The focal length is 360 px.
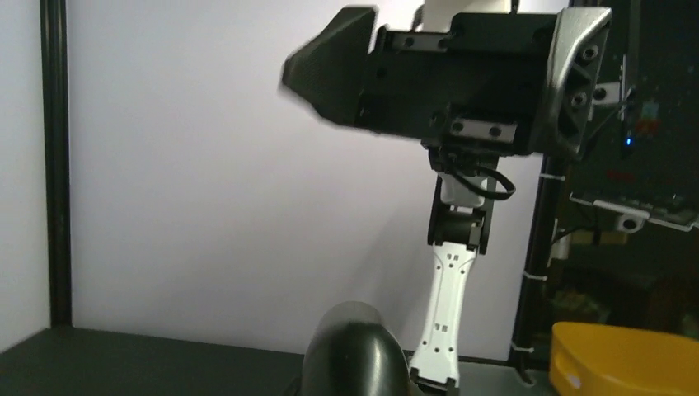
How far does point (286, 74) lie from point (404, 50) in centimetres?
9.8

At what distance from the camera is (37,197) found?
715 millimetres

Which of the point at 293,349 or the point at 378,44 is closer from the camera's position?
the point at 378,44

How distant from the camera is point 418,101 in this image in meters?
0.196

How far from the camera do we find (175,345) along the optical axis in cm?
73.3

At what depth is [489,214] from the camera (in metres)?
0.532

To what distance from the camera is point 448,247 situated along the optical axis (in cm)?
51.6

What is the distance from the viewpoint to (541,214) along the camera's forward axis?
711 mm

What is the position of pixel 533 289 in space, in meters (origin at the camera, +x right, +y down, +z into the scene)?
(0.374, 0.183, 0.735)

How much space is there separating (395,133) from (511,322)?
27.93 inches

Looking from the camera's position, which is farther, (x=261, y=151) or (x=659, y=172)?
(x=659, y=172)

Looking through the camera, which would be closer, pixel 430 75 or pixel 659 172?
pixel 430 75

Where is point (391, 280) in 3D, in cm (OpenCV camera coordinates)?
(8.2, 16.5, 74.3)

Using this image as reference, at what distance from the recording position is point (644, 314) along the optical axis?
76.4 cm

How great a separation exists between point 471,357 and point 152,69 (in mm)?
891

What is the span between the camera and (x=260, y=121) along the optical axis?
2.333ft

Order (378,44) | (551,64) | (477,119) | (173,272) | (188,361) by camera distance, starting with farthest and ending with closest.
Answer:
(173,272)
(188,361)
(378,44)
(477,119)
(551,64)

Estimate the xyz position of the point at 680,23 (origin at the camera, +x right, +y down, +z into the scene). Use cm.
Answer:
(69.3, -37.4, 75.1)

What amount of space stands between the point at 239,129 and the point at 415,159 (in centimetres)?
35.6

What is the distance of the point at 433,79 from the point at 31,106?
0.831m

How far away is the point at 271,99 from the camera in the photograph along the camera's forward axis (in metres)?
0.705

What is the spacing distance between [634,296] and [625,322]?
58 mm

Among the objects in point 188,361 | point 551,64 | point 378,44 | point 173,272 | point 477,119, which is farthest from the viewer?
point 173,272
